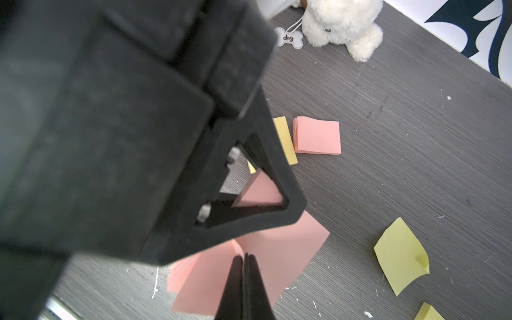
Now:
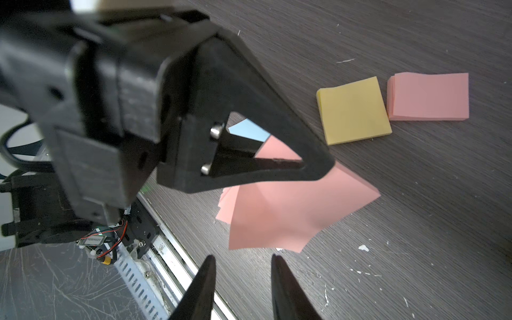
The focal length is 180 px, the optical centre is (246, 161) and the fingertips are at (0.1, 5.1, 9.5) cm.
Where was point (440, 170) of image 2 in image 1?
[328, 192]
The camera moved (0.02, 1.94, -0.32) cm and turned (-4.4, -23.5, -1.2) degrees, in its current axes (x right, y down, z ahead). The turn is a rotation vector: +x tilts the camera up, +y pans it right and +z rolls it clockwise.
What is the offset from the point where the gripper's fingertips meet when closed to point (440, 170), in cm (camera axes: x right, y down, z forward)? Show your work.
In image 1: (328, 192)
Lens distortion: small, but non-square pixels can throw off triangulation
Depth ≈ 21.0 cm
Right of the camera ≈ 22.8 cm
Down from the camera ≈ 1.0 cm
Offset = (right, down, depth) - fingertips = (22.8, 1.0, 21.0) - (0.1, 5.1, 9.5) = (22.7, -4.1, 11.5) cm
Would closing now pinch that exact spot? no
